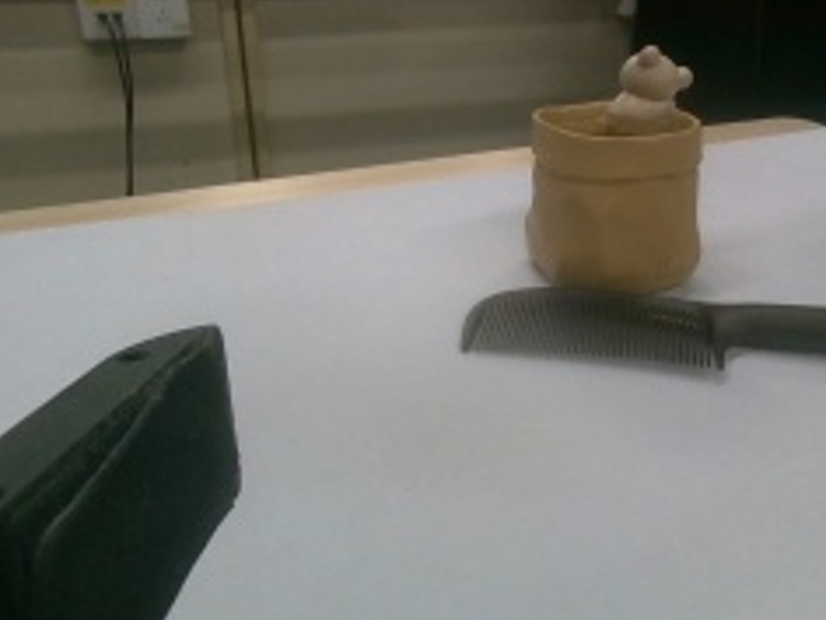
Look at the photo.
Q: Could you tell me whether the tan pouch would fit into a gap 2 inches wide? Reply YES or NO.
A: NO
